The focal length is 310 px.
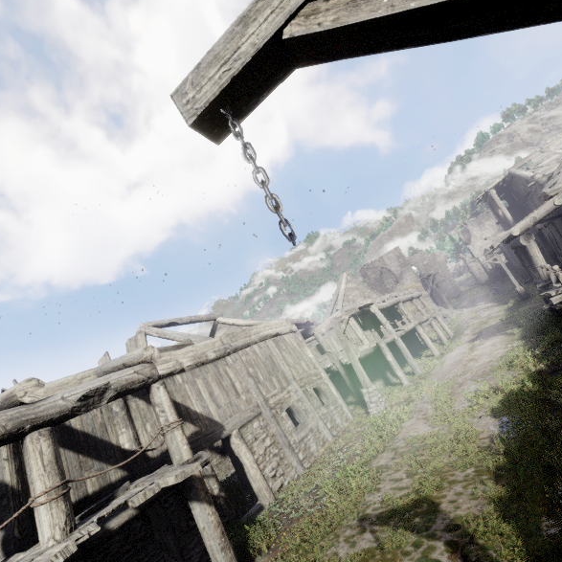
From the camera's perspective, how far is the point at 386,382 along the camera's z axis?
20.0 meters

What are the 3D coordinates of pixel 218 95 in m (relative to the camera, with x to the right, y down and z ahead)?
(-0.25, -0.73, 1.23)

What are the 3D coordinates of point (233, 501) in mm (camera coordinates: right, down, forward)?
(-1730, 7976, 10916)

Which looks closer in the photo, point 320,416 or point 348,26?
point 348,26

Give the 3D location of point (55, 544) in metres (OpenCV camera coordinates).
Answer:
(-3.28, 3.84, 4.41)

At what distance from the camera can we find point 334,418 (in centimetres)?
1400

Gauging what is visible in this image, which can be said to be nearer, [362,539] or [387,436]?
[362,539]

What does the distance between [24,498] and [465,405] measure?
37.2 ft

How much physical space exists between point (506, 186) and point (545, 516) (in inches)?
1378

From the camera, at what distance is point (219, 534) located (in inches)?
234

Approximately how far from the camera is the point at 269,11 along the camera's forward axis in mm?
1124

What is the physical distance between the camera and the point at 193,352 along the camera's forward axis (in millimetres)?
10976

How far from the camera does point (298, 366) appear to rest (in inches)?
574

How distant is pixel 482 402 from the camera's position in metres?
8.57

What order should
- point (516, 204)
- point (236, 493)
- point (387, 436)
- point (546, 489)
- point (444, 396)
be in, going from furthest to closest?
point (516, 204), point (236, 493), point (444, 396), point (387, 436), point (546, 489)

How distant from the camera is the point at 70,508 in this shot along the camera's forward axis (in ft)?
15.9

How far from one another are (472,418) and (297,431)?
6.29m

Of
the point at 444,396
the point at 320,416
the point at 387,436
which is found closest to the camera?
the point at 387,436

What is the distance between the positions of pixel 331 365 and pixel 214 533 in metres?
16.5

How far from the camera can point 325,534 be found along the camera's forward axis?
20.6 feet

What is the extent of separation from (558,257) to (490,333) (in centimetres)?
664

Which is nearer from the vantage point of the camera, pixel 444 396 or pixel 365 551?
pixel 365 551

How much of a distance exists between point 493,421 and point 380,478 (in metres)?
3.13
